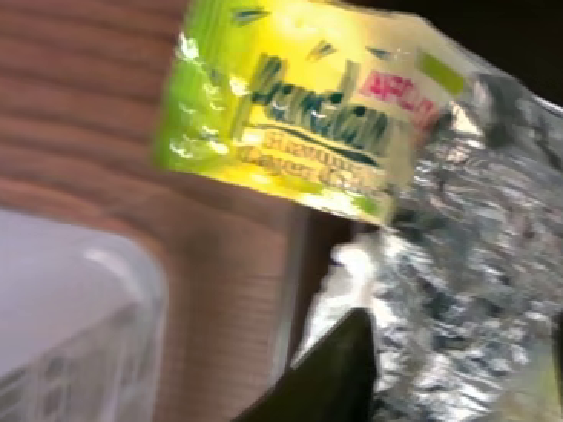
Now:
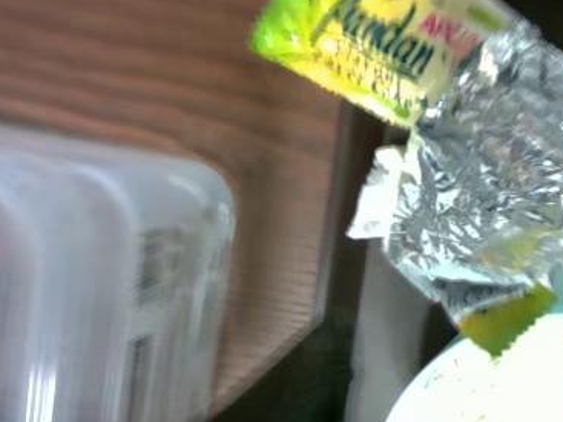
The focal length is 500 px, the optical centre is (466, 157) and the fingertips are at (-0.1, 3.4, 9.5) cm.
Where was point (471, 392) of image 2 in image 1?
out of view
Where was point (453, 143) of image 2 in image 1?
[441, 237]
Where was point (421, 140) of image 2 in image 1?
[397, 242]
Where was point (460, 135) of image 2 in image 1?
[449, 223]
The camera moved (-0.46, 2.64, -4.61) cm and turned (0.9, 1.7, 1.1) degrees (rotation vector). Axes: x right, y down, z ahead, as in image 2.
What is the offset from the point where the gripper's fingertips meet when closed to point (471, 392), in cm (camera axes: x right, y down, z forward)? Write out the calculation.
Same point in image 1: out of view, so can't triangulate
Depth by eye ~ 14.7 cm
Right of the camera = (x - centre x) * depth / focal length = (471 - 466) * 14.7 / 500 = 0.1 cm
Down from the camera = (y - centre y) * depth / focal length = (392 - 157) * 14.7 / 500 = 6.9 cm
Offset = (right, down, depth) - fingertips = (0.1, 6.9, 14.7) - (-0.1, 3.4, 9.5) = (0.2, 3.5, 5.2) cm
Is that point where the fingertips would close? no
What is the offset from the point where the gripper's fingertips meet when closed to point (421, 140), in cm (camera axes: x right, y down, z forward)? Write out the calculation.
Same point in image 1: (397, 242)
Lens distortion: small
Without the rotation = (397, 242) rotated by (-0.9, -1.7, -1.1) degrees = (383, 252)
Shift in y = 252 - 140 = 112 px
Pixels from centre = 252 - 157 = 95 px
Depth = (focal length * move down - pixels from centre * move ahead) / shift = (500 * 2.64 - 95 * (-4.61)) / 112 = (1320 - (-437.95)) / 112 = 1757.95 / 112 = 15.7 cm
Right of the camera = (x - centre x) * depth / focal length = (421 - 466) * 15.7 / 500 = -1.4 cm
Down from the camera = (y - centre y) * depth / focal length = (140 - 157) * 15.7 / 500 = -0.5 cm
Offset = (right, down, depth) - fingertips = (-1.4, -0.5, 15.7) - (-0.1, 3.4, 9.5) = (-1.3, -3.9, 6.2) cm
Is that point where the fingertips would close? no
